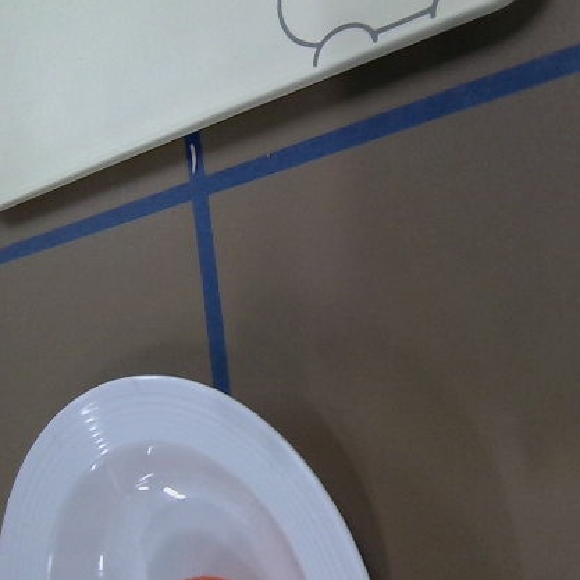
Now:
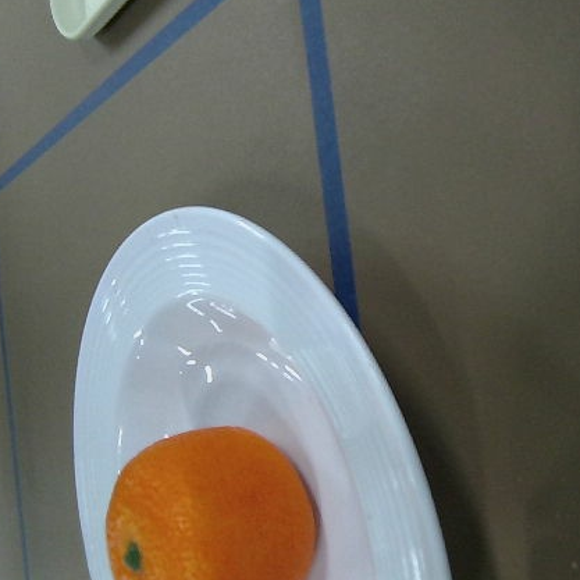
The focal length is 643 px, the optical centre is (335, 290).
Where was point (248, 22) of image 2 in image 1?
[150, 240]
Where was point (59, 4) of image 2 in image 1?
out of view
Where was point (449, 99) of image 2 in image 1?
[303, 323]
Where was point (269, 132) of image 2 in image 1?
[166, 321]
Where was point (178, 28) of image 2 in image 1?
[82, 228]
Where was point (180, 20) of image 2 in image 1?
[84, 222]
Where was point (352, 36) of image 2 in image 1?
[236, 270]
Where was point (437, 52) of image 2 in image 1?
[295, 293]
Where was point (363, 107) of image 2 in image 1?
[244, 317]
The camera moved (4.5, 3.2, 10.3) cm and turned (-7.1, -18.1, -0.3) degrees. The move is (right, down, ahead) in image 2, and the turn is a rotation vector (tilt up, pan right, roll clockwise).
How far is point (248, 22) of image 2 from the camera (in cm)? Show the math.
Match in image 1: (150, 240)
Lens distortion: small
Without the rotation = (150, 240) rotated by (7.1, 18.1, 0.3) degrees = (357, 161)
Disparity in y = 161 - 22 = 139 px
Pixels from centre = 161 - 290 = -129 px
Depth = (focal length * move down - pixels from centre * move ahead) / disparity = (643 * 3.2 - (-129) * 10.3) / 139 = (2057.6 - (-1328.7)) / 139 = 3386.3 / 139 = 24.4 cm
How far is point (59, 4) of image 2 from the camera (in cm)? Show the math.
Match in image 1: out of view, so can't triangulate
Depth by eye: about 34.7 cm
